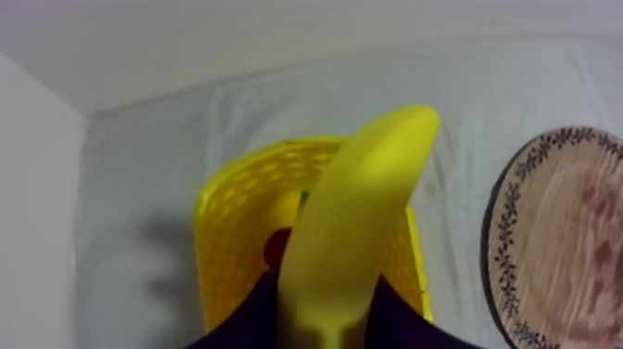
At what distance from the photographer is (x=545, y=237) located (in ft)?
1.198

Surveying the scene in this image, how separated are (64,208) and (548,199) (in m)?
0.669

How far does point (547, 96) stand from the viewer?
16.68 inches

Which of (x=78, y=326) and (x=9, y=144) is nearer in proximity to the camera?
(x=9, y=144)

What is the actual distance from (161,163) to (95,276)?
0.639 ft

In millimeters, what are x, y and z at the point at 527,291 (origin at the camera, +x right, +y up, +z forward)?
(256, -135, 352)

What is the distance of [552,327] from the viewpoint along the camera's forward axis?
33.4cm

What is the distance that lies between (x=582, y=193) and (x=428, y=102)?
244 mm

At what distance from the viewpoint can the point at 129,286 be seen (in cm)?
42.4

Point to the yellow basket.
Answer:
(233, 232)

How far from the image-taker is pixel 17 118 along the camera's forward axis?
1.164 ft

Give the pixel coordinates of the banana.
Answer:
(357, 232)

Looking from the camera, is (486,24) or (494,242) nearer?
(494,242)

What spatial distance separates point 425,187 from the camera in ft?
1.346

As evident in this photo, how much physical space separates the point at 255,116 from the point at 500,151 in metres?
0.323

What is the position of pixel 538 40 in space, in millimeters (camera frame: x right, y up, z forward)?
(357, 216, 452)

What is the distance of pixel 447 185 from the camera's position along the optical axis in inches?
16.00

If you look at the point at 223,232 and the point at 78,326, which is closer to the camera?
the point at 223,232

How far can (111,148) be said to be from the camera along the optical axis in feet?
1.612
